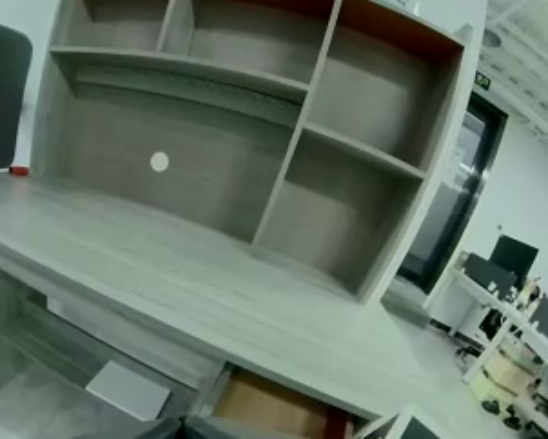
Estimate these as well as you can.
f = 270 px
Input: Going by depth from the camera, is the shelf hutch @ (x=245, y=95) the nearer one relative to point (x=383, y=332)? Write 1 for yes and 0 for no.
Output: 0
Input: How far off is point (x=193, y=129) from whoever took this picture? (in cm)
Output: 64.2
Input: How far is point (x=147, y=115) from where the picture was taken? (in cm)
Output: 63.6
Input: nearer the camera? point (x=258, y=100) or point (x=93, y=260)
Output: point (x=93, y=260)
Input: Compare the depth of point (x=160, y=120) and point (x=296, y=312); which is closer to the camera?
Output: point (x=296, y=312)
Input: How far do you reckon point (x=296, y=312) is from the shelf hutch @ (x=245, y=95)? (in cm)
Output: 47.2
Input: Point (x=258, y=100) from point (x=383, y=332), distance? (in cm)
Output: 52.1
